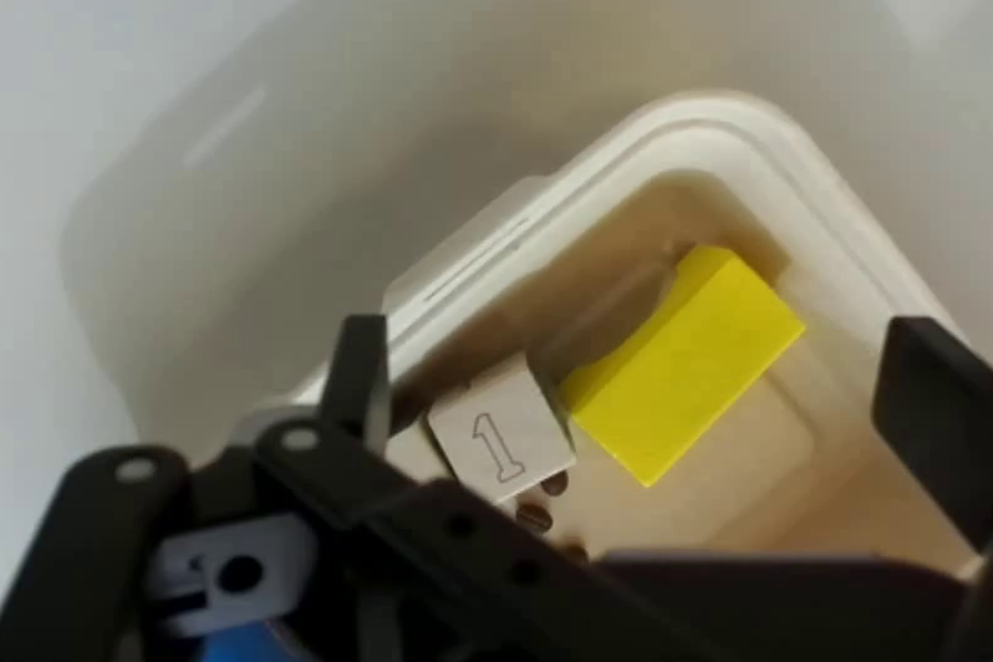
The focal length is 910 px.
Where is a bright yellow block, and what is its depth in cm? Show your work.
Location: (653, 392)
Edges: (599, 442), (759, 278)
Span in pixels = √((759 − 599)² + (442 − 278)²) = 229 px
True span ≈ 5.9 cm
Depth = focal length × true span / span in pixels = 910 × 5.9 / 229 = 23.4 cm
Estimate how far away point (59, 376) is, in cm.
27.6
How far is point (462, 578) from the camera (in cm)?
8.4
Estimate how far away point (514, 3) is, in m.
0.261
